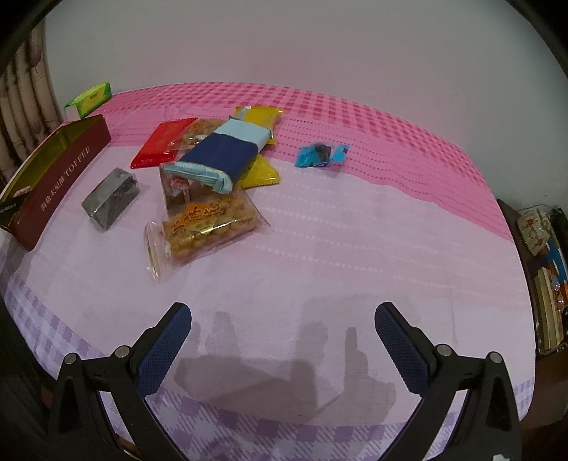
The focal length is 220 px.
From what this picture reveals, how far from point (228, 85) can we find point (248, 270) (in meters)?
0.44

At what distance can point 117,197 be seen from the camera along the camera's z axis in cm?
16.6

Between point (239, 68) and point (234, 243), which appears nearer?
point (234, 243)

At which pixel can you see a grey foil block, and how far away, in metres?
(109, 198), 0.156 metres

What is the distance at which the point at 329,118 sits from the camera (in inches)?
12.53

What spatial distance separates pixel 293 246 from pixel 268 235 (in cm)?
2.2

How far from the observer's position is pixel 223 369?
119 mm

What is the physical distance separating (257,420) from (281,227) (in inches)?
5.91

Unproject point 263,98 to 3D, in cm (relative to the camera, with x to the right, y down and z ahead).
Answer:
(-3.6, -27.0, 35.0)

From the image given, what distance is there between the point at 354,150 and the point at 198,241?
0.23m

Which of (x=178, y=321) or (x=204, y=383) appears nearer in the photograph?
(x=178, y=321)

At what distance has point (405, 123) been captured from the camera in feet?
1.25

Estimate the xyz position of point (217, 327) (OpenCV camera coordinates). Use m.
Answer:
(-0.044, 0.058, 0.134)

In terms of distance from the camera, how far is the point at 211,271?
157mm

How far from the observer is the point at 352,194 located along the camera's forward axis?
8.59 inches

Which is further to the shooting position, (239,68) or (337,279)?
(239,68)

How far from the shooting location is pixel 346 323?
0.474 ft

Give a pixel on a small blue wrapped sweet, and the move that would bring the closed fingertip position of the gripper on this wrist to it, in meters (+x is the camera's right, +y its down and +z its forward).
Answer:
[321, 155], offset (0.041, -0.131, 0.097)

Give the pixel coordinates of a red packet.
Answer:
(162, 141)

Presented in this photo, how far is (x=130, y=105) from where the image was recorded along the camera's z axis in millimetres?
338
